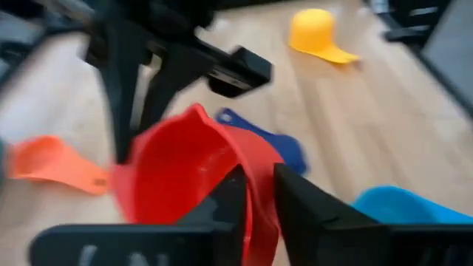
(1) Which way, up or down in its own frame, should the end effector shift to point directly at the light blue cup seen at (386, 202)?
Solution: Down.
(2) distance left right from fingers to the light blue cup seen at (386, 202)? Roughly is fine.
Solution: Right: 12 cm.
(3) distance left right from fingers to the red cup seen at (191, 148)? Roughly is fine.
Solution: Left: 4 cm.
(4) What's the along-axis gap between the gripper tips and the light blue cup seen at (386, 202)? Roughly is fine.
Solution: Roughly 8 cm.
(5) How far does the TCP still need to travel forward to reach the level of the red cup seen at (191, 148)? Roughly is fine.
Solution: Roughly 4 cm.
